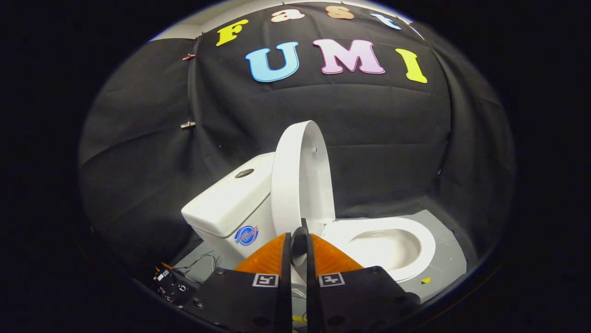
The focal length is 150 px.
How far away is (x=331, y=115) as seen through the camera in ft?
2.462

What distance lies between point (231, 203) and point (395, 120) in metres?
0.907

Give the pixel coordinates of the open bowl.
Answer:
(392,247)

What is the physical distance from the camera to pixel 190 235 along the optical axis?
96.8cm

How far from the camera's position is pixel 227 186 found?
309 millimetres

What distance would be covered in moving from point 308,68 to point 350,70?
23.4cm

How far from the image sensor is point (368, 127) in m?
0.747

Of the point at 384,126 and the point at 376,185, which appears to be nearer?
the point at 384,126

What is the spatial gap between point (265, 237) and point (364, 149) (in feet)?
2.486

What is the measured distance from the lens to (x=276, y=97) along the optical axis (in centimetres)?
73.7

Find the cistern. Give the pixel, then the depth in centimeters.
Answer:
(231, 203), 23.4 centimeters

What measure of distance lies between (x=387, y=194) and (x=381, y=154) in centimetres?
38.0

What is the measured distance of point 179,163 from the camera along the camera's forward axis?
0.741 metres

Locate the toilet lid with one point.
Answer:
[300,178]

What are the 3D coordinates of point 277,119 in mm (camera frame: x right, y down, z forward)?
(-126, -324, 802)

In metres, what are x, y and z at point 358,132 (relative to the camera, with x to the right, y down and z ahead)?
(0.328, -0.235, 0.770)

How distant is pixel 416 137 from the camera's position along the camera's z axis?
70.5 cm

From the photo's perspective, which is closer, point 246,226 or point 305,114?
point 246,226

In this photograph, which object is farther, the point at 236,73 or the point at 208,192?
the point at 236,73

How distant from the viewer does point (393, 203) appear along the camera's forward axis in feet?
3.175
